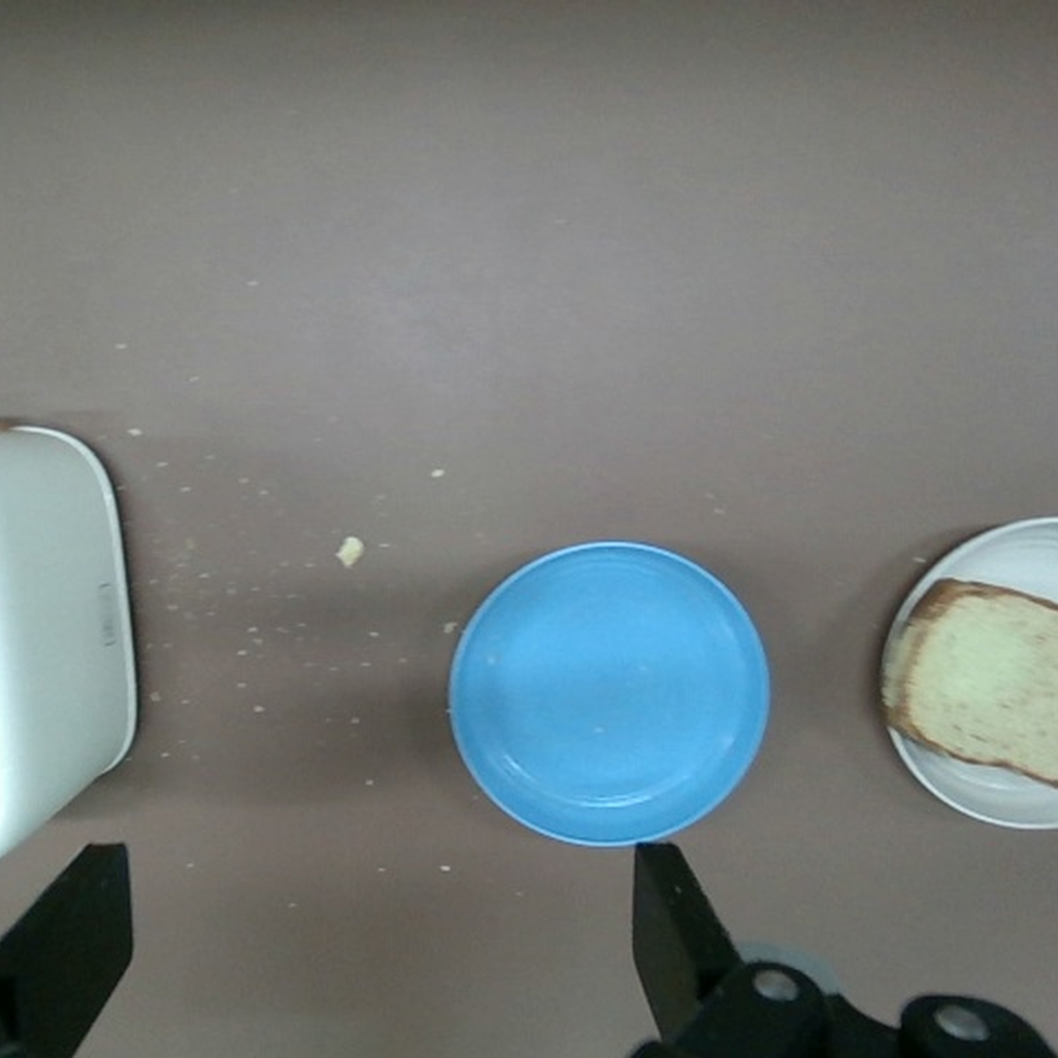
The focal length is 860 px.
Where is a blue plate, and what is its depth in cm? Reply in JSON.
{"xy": [611, 677], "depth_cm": 55.2}
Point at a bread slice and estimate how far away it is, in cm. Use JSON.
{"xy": [997, 673], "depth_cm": 51.7}
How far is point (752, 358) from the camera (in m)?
0.528
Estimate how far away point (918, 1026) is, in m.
0.095
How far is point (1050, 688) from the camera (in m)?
0.521
